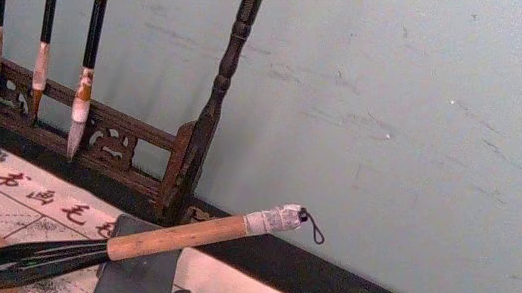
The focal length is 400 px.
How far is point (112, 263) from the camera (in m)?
0.24
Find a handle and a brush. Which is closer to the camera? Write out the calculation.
Handle: pixel (282, 217), depth ≈ 22.2 cm
Brush: pixel (82, 96), depth ≈ 30.5 cm
Compare the depths: 22.2 < 30.5
Closer: handle
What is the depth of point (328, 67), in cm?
37.8
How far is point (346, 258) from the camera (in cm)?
44.2
